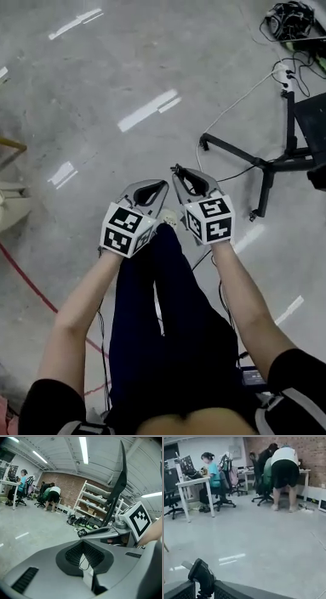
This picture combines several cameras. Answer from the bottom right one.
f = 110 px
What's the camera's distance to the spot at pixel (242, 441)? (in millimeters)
approximately 4910 millimeters
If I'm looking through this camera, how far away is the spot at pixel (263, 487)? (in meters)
approximately 2.576 meters
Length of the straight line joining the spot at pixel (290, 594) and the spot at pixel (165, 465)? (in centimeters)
approximately 565.5 centimeters
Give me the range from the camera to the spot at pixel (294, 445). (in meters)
approximately 2.811 meters
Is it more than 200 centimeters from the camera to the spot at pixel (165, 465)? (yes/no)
yes
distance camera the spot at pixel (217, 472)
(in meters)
approximately 2.175 meters
